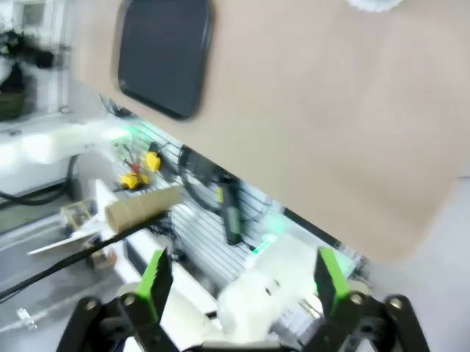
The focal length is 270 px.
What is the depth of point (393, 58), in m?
0.256
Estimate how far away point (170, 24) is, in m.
0.463
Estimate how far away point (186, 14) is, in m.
0.429
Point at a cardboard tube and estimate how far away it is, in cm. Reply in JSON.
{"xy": [131, 212], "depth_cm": 72.5}
